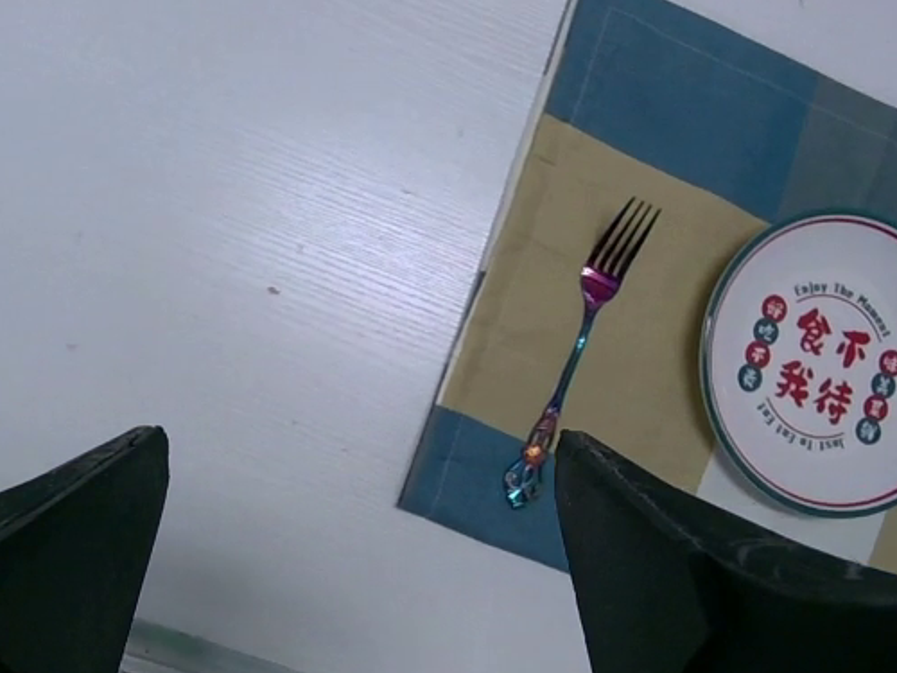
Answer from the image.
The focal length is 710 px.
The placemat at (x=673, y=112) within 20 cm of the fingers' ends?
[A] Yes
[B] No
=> [B]
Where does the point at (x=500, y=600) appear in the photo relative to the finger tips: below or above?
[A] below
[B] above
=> [A]
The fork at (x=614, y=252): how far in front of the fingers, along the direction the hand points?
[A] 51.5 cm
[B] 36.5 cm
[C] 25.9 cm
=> [C]
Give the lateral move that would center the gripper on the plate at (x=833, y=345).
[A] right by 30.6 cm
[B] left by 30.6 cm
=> [A]
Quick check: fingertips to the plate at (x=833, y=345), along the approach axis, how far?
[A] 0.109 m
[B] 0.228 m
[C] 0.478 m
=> [B]
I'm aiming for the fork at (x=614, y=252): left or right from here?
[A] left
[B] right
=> [B]
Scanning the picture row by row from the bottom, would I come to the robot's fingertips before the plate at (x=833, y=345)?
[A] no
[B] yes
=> [B]
